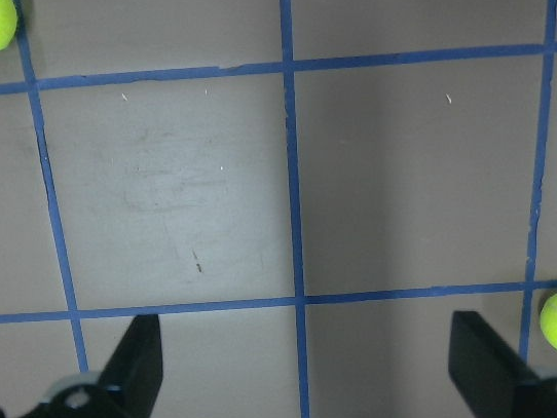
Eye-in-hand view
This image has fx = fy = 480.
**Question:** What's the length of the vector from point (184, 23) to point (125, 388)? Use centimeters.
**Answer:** approx 38.5 centimeters

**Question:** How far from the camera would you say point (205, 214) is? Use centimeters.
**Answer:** Estimated at 47.7 centimeters.

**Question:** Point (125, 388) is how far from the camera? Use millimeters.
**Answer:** Estimated at 110 millimeters.

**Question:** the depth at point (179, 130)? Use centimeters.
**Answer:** It's roughly 45.5 centimeters from the lens.

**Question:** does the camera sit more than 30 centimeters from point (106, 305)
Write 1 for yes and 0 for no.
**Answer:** 1

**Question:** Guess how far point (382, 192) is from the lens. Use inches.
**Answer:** 18.7 inches, roughly.

